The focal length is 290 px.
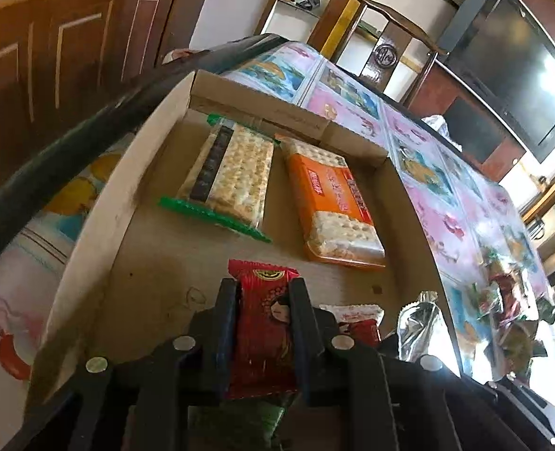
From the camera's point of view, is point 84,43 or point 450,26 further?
point 450,26

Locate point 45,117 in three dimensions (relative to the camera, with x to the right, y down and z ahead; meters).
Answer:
(-0.848, -0.386, 0.758)

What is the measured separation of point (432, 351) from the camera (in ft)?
0.369

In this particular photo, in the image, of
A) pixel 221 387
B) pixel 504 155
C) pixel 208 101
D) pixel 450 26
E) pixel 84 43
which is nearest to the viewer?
pixel 221 387

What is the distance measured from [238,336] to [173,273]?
57 mm

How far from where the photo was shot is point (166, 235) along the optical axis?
0.150 m

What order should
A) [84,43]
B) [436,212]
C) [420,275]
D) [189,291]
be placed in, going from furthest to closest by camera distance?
[84,43], [436,212], [420,275], [189,291]

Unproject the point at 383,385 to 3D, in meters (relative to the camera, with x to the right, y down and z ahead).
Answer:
(0.027, 0.040, 0.062)

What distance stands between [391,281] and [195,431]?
17.3cm

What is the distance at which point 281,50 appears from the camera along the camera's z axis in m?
0.454

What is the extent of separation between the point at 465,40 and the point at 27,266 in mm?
1766

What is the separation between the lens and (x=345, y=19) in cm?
118.6

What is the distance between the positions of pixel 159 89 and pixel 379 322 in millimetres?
261

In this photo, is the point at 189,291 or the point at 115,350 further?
the point at 189,291

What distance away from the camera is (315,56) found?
52.8 cm

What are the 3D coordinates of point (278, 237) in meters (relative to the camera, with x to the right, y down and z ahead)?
(0.001, 0.007, 0.183)

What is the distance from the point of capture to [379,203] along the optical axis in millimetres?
263

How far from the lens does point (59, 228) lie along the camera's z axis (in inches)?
4.85

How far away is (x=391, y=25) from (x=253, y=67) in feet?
3.010

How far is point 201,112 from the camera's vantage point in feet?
0.757

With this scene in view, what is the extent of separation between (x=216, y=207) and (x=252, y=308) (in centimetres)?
6.4

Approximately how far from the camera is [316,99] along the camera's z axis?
38.8cm
